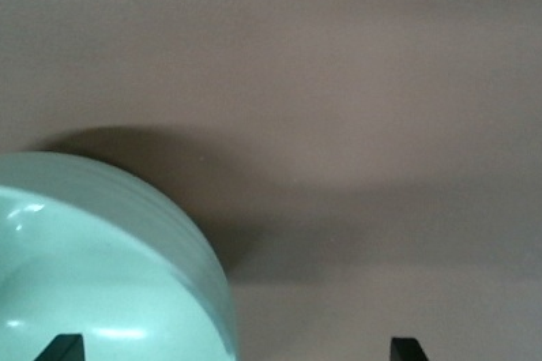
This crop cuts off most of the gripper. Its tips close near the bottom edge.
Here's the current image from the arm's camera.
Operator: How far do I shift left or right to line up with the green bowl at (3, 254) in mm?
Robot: left: 102 millimetres
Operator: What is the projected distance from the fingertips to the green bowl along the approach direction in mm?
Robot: 56 millimetres
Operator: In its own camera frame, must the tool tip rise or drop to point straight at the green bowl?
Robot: up
